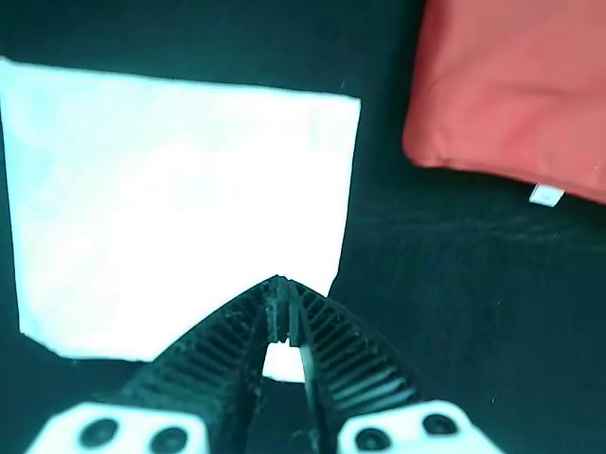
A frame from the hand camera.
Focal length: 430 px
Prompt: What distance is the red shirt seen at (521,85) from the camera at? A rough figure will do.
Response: approx. 196mm

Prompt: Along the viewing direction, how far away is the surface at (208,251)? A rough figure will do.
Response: approx. 245mm

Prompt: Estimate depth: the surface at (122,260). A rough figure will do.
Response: approx. 249mm

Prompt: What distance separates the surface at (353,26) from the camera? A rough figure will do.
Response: approx. 216mm

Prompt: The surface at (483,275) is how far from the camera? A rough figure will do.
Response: approx. 242mm

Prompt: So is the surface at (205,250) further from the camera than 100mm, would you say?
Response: yes

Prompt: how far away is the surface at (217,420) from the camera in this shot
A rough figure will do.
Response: approx. 80mm

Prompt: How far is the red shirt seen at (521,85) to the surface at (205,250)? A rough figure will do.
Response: approx. 180mm

